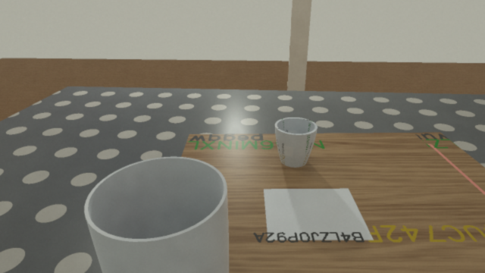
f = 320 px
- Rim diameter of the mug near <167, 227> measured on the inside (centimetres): 8 cm
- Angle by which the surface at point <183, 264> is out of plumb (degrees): 0 degrees
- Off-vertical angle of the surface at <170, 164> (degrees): 0 degrees
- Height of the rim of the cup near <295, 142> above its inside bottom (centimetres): 4 cm
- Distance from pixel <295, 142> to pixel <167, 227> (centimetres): 18 cm
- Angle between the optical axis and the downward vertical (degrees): 64 degrees
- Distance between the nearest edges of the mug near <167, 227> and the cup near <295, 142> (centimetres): 13 cm
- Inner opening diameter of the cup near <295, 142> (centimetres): 4 cm
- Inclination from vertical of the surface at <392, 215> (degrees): 90 degrees
